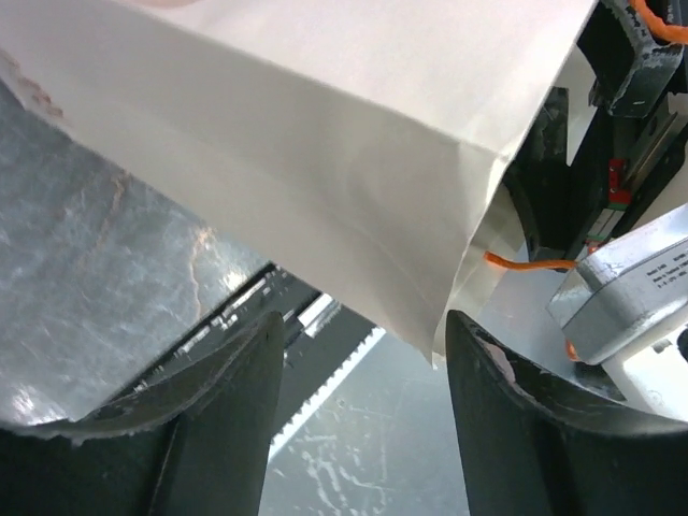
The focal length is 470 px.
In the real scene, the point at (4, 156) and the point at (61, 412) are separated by 15.7 cm, point to point.
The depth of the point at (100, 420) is 7.0 cm.
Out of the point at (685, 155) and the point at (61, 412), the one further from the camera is the point at (61, 412).
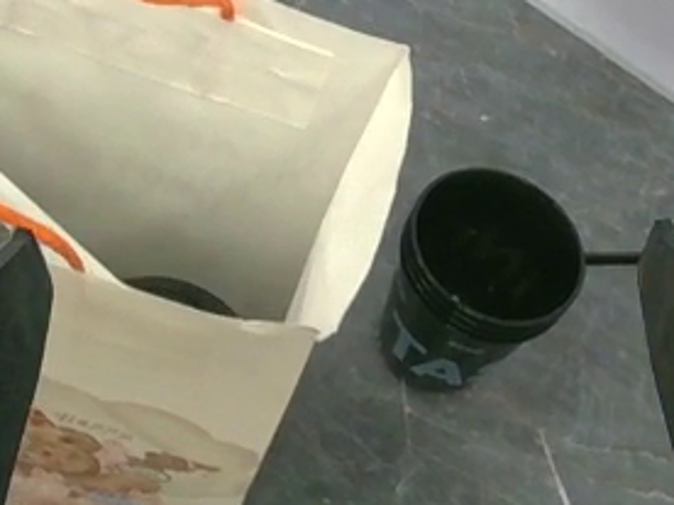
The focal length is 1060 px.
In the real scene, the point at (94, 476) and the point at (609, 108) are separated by 48.0 cm, point to point.
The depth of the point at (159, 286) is 45.2 cm.
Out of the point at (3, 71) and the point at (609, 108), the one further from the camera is the point at (609, 108).
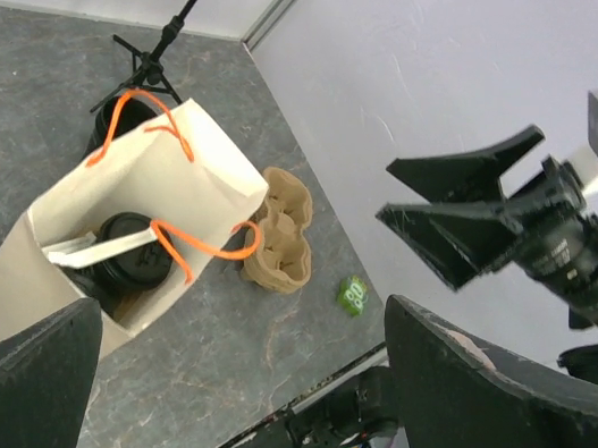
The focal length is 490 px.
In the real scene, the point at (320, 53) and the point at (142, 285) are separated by 70.5 cm, point to point.
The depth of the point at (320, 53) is 103.4 cm.
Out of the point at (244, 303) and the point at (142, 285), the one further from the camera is the point at (244, 303).
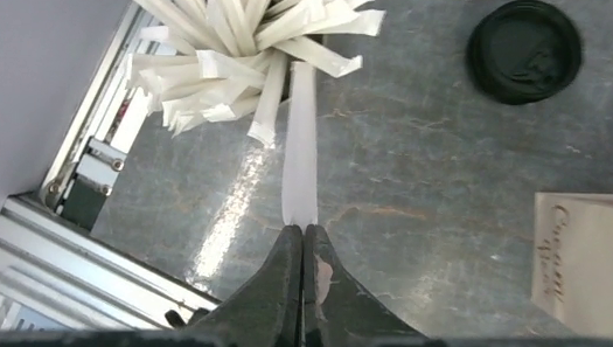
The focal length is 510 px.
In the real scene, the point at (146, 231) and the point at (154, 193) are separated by 3.9 cm, point to point.
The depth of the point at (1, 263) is 50.2 cm.
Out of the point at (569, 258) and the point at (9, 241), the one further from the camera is the point at (9, 241).
